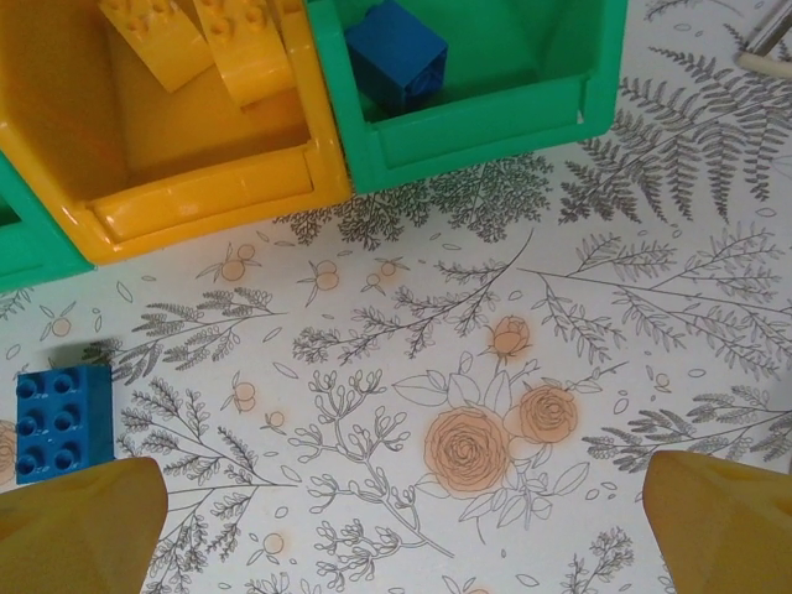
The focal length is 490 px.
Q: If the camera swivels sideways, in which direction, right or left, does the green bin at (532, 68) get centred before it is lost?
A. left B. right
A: B
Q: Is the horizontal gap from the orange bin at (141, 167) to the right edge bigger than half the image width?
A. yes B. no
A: A
